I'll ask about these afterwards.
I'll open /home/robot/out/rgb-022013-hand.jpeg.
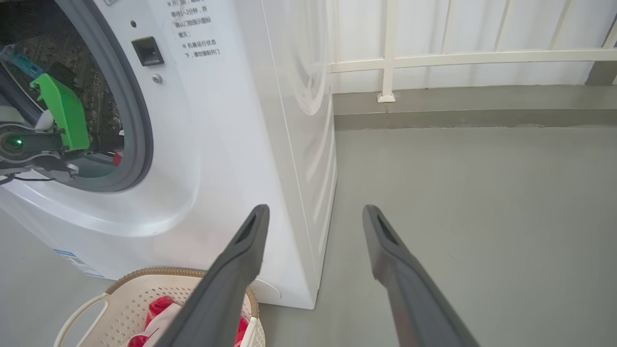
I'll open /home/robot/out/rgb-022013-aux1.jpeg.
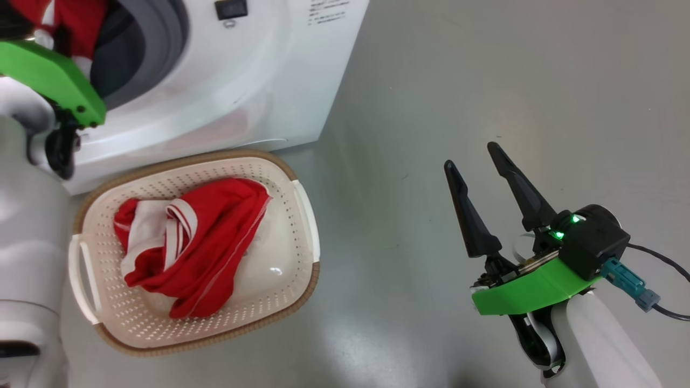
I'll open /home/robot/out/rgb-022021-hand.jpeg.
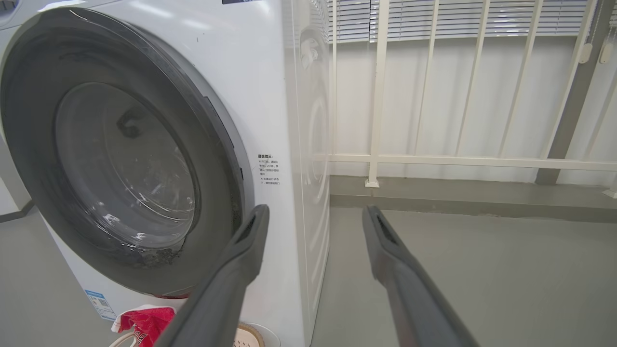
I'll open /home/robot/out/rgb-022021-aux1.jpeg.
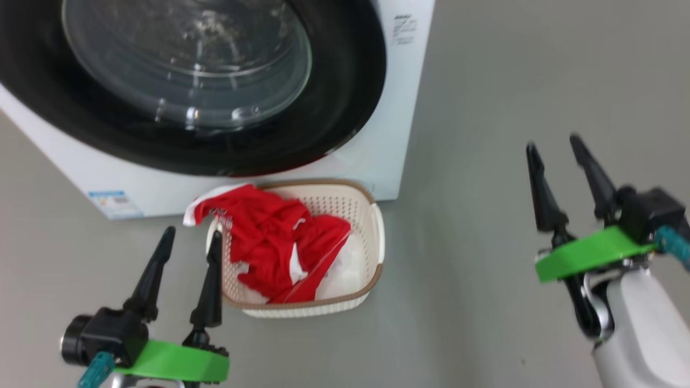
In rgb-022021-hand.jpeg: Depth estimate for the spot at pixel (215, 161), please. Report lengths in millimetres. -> Its depth is about 301 mm.
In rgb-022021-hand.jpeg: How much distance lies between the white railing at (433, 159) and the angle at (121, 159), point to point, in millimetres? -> I'd say 1125 mm.
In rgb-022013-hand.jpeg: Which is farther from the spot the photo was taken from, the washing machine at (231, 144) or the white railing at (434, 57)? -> The white railing is further away.
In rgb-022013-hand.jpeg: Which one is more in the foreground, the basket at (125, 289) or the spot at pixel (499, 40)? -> It looks like the basket at (125, 289) is nearer.
